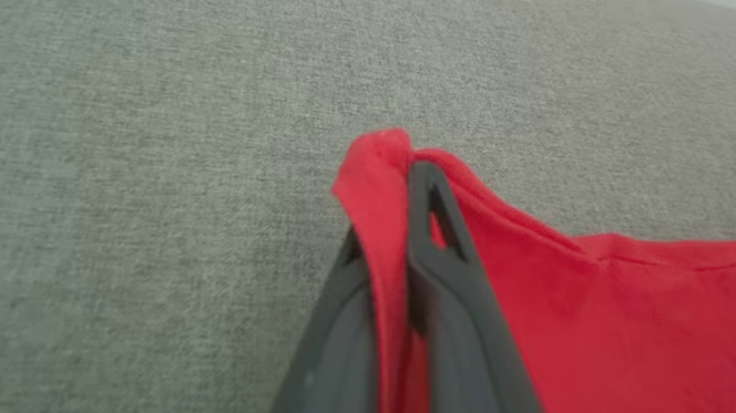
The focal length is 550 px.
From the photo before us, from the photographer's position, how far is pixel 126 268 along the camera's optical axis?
118 mm

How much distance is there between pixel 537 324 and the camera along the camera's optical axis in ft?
0.442

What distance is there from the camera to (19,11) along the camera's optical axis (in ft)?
0.481

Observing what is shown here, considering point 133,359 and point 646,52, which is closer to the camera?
point 133,359

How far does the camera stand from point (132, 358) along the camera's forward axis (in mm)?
110

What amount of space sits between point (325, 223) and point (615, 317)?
0.078 meters

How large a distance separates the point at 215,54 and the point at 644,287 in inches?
5.39

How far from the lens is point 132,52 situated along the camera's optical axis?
0.489 ft

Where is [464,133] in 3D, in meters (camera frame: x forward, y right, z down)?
(0.166, 0.030, -0.022)

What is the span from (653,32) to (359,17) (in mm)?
160

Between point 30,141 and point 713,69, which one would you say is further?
point 713,69

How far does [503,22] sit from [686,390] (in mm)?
145

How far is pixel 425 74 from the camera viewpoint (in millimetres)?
177

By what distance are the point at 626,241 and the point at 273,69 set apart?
4.50 inches

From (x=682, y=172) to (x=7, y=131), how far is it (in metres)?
0.203

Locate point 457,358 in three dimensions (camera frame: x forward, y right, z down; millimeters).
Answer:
(67, 11, 18)

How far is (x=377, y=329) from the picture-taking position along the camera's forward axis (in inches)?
2.82

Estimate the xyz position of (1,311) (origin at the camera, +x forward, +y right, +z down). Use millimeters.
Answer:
(108, -70, 20)

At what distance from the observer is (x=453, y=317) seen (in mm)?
71

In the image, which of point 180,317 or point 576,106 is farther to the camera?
point 576,106

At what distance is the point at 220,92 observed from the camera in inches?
5.85
